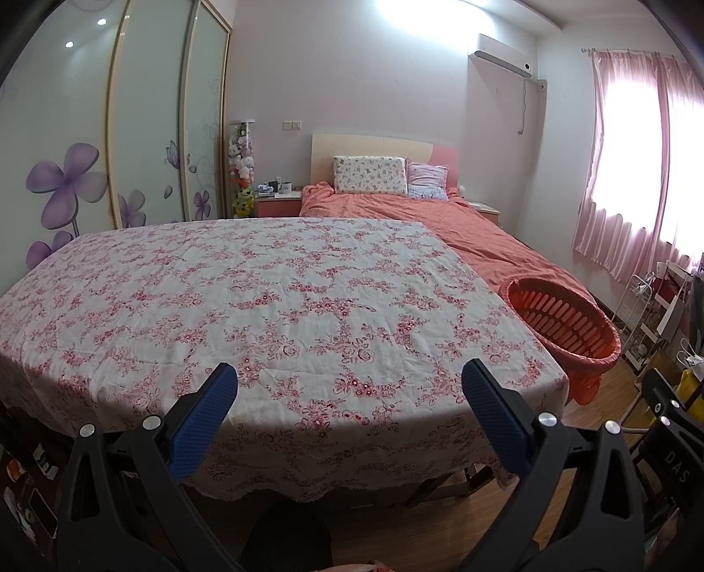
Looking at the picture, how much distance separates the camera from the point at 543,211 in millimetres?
2554

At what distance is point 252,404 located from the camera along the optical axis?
20.8cm

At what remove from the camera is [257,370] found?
24.5 centimetres

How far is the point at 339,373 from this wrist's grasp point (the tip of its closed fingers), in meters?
0.132

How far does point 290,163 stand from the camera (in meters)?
2.435

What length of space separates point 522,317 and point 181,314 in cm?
65.3

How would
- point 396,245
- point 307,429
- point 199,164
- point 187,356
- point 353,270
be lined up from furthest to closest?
point 199,164
point 396,245
point 353,270
point 187,356
point 307,429

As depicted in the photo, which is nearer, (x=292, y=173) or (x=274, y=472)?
(x=274, y=472)

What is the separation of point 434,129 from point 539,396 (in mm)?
2887

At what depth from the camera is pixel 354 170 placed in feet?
7.553

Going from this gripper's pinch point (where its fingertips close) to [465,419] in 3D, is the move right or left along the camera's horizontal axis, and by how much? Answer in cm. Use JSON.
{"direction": "right", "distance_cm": 10.9}

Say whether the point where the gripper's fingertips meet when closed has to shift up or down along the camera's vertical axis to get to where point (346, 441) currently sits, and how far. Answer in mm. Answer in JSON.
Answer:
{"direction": "down", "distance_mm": 97}

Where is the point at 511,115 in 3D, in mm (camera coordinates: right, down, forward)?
(1917, -2050, 2340)

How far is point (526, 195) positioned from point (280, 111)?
304.5 cm

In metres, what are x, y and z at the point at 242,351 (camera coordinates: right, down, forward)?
(-0.114, 0.067, 0.264)

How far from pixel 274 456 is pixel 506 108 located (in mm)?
3625

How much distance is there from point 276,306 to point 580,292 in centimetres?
143.1

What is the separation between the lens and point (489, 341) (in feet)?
1.006

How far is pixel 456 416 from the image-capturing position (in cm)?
21.7

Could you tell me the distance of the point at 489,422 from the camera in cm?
8.3

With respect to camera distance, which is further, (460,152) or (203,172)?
(460,152)

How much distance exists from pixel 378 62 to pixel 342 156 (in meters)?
1.138

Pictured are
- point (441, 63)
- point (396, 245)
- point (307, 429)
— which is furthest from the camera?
point (441, 63)

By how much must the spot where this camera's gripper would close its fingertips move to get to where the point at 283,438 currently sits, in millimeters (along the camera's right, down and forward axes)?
(-57, 93, 68)

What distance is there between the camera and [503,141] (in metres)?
2.500

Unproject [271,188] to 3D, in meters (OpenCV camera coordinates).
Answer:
(-0.717, -0.889, 2.269)

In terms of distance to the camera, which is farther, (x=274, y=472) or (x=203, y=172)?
(x=203, y=172)
